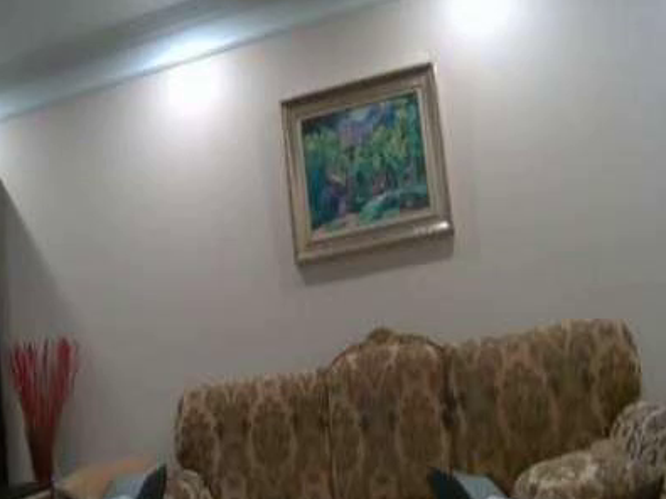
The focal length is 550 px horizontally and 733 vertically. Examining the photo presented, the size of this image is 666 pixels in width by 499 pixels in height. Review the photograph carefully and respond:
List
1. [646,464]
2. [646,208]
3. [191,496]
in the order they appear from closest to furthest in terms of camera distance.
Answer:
[646,464] < [191,496] < [646,208]

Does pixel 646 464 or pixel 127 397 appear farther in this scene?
pixel 127 397

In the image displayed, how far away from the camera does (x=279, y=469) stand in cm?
242.4

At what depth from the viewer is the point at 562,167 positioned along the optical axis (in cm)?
279.9

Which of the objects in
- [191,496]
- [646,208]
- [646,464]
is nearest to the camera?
[646,464]

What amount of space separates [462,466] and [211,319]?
138.0 centimetres

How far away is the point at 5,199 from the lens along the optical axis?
3.105m

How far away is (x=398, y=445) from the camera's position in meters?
2.394

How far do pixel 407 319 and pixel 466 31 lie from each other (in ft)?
3.725

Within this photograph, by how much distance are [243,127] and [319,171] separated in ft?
1.518

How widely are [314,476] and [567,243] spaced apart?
4.805 feet

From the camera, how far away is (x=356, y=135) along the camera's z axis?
2.907m

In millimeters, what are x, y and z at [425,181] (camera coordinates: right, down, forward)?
(454, -254, 2854)

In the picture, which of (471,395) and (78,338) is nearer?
(471,395)

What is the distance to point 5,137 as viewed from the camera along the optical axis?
3148 millimetres

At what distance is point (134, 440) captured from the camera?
285.6cm

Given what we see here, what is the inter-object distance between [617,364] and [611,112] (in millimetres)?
968

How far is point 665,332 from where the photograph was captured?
8.739 feet

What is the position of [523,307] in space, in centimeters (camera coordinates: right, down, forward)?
(90.4, 21.5, 274.5)

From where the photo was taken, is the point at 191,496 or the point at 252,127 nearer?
the point at 191,496

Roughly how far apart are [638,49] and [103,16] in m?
2.723

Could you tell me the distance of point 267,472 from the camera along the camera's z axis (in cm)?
242.3

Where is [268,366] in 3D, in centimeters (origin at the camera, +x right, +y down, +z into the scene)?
(-34.2, 46.0, 283.1)
